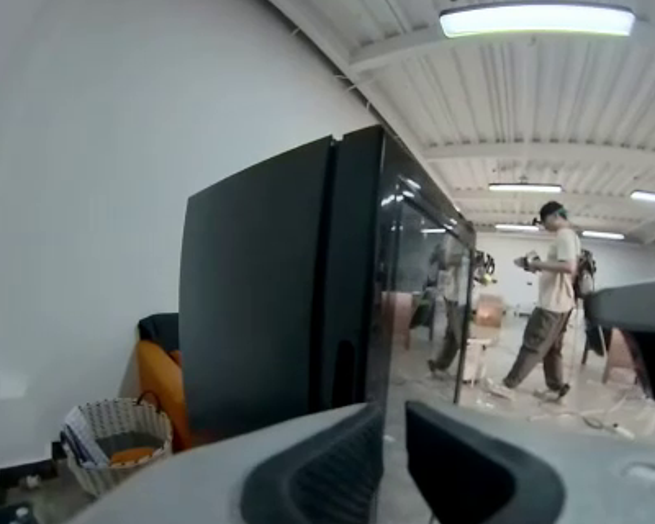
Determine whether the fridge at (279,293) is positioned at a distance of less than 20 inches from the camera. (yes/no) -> Yes.
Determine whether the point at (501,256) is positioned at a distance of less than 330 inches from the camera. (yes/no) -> Yes.
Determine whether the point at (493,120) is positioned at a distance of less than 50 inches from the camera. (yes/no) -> No.
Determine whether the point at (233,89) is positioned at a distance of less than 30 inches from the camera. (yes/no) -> No.
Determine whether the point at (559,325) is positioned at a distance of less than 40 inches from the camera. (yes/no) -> No.
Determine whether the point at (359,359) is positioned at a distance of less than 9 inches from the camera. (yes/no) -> Yes.
